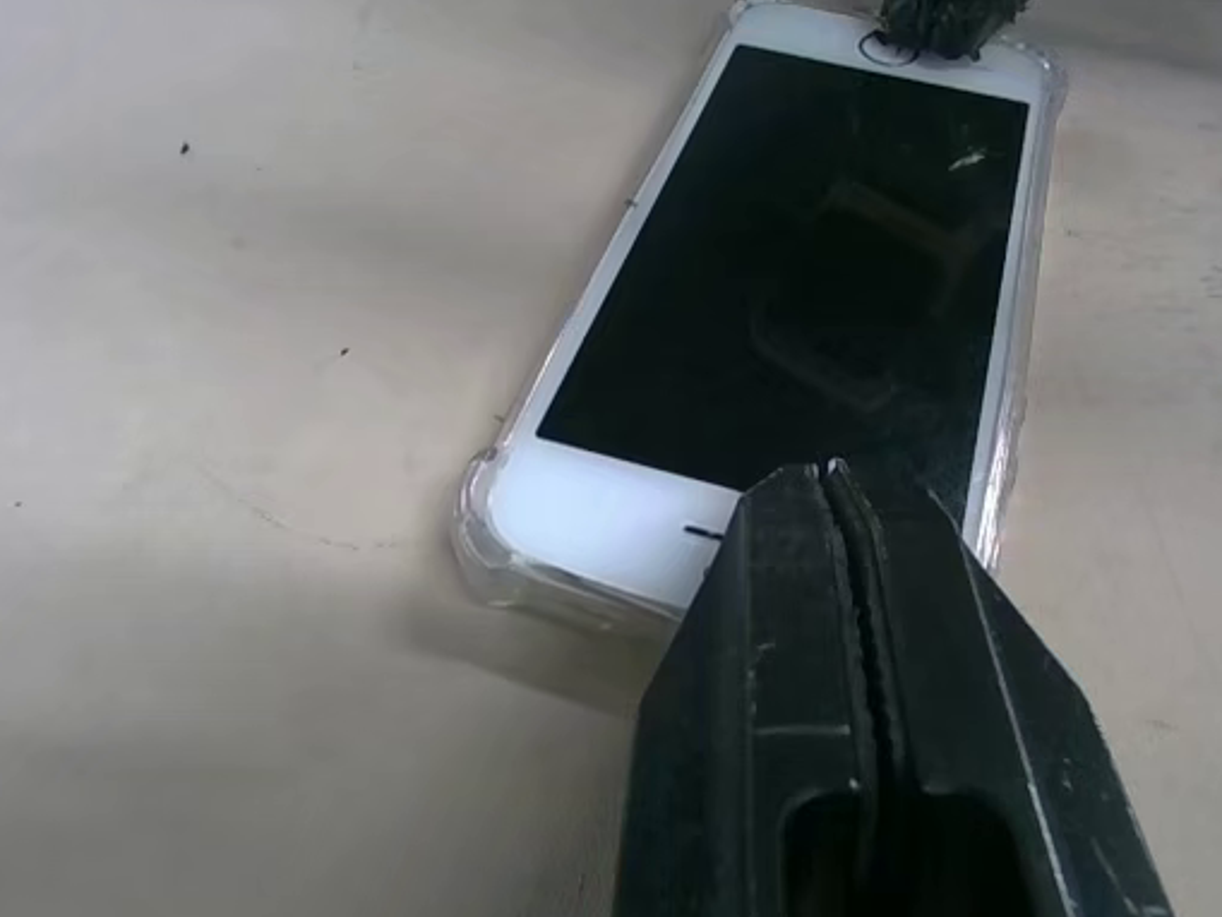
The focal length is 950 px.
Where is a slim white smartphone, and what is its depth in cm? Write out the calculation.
Pixel: (803, 294)
Endpoints: (590, 278), (1009, 361)
Span in the image = sqrt((1009 - 590)^2 + (361 - 278)^2) = 427 px
True span: about 5.4 cm
Distance from the camera = focal length * true span / span in the image = 950 * 5.4 / 427 = 12.0 cm
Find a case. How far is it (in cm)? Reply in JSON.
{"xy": [505, 577], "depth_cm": 10.1}
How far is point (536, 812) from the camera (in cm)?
8.9
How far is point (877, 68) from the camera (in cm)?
15.1
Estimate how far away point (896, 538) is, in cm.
7.6
